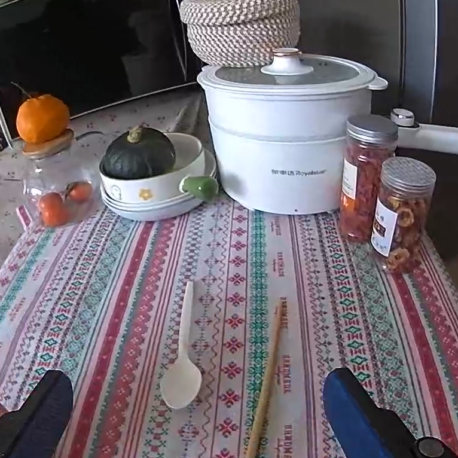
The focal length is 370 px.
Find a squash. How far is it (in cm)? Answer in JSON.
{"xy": [142, 152], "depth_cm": 45.7}
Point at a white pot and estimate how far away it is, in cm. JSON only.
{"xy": [278, 118], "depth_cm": 36.5}
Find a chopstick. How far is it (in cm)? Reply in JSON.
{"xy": [281, 307], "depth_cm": 36.2}
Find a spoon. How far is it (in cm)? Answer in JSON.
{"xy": [182, 379], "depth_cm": 30.5}
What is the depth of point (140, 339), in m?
0.358
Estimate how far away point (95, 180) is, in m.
0.552
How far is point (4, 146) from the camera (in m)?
0.620
